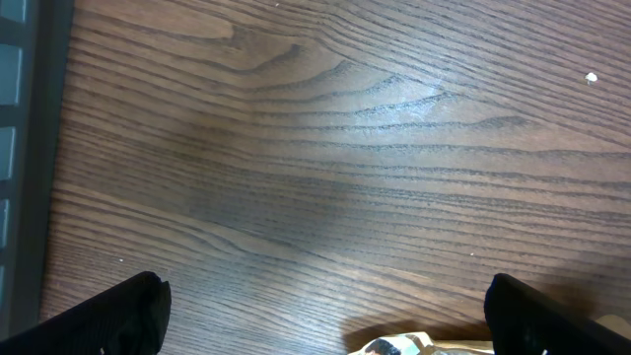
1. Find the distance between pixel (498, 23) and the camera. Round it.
19cm
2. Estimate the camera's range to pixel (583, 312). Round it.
23cm
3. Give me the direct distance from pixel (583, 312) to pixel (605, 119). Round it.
14cm
